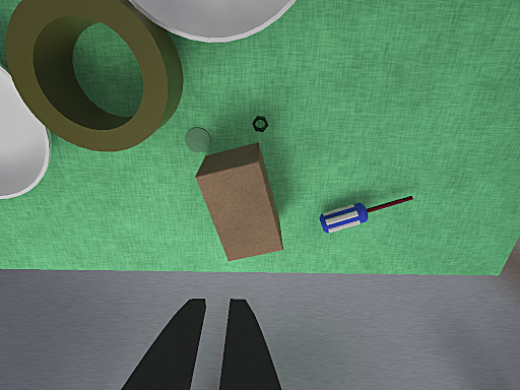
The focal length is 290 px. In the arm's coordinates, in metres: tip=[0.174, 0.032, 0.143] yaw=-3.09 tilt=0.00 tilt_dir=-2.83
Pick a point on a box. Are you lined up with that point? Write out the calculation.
Box: pixel (241, 201)
Where the gripper would land: (235, 195)
Offset right in the picture: about 0.006 m
Offset up in the picture: about -0.006 m
Picture right, in the arm's axes = (cos(yaw), sin(yaw)) = (cos(-3.09), sin(-3.09)) = (-0.999, -0.052)
Picture up, in the arm's axes = (-sin(yaw), cos(yaw)) = (0.052, -0.999)
Move = offset right * picture right + offset up * picture up = 0.006 * (-0.999, -0.052) + (-0.006) * (0.052, -0.999) = (-0.006, 0.006) m
Goal = tip + move = (0.174, 0.032) + (-0.006, 0.006) = (0.168, 0.038) m
Length of the move = sqrt((-0.006)^2 + 0.006^2) = 0.008 m
Lined up (within 0.02 m)? 0.008 < 0.02, so yes
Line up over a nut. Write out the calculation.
Nut: pixel (260, 129)
Where the gripper would land: (235, 195)
Offset right in the picture: about 0.021 m
Offset up in the picture: about 0.044 m
Picture right, in the arm's axes = (cos(yaw), sin(yaw)) = (cos(-3.09), sin(-3.09)) = (-0.999, -0.052)
Picture up, in the arm's axes = (-sin(yaw), cos(yaw)) = (0.052, -0.999)
Move = offset right * picture right + offset up * picture up = 0.021 * (-0.999, -0.052) + 0.044 * (0.052, -0.999) = (-0.019, -0.045) m
Goal = tip + move = (0.174, 0.032) + (-0.019, -0.045) = (0.155, -0.013) m
Length of the move = sqrt((-0.019)^2 + (-0.045)^2) = 0.049 m
Lined up before the move (within 0.02 m)? 0.049 >= 0.02, so no
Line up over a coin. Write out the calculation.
Coin: pixel (198, 139)
Where the gripper would land: (235, 195)
Offset right in the picture: about -0.037 m
Offset up in the picture: about 0.033 m
Picture right, in the arm's axes = (cos(yaw), sin(yaw)) = (cos(-3.09), sin(-3.09)) = (-0.999, -0.052)
Picture up, in the arm's axes = (-sin(yaw), cos(yaw)) = (0.052, -0.999)
Move = offset right * picture right + offset up * picture up = -0.037 * (-0.999, -0.052) + 0.033 * (0.052, -0.999) = (0.039, -0.031) m
Goal = tip + move = (0.174, 0.032) + (0.039, -0.031) = (0.213, 0.001) m
Length of the move = sqrt(0.039^2 + (-0.031)^2) = 0.050 m
Lined up before the move (within 0.02 m)? 0.050 >= 0.02, so no
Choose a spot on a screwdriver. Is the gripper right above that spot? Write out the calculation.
Screwdriver: pixel (351, 215)
Where the gripper would land: (235, 195)
Offset right in the picture: about 0.115 m
Offset up in the picture: about -0.039 m
Picture right, in the arm's axes = (cos(yaw), sin(yaw)) = (cos(-3.09), sin(-3.09)) = (-0.999, -0.052)
Picture up, in the arm's axes = (-sin(yaw), cos(yaw)) = (0.052, -0.999)
Move = offset right * picture right + offset up * picture up = 0.115 * (-0.999, -0.052) + (-0.039) * (0.052, -0.999) = (-0.117, 0.033) m
Goal = tip + move = (0.174, 0.032) + (-0.117, 0.033) = (0.057, 0.065) m
Length of the move = sqrt((-0.117)^2 + 0.033^2) = 0.122 m
Lined up (within 0.02 m)? 0.122 >= 0.02, so no
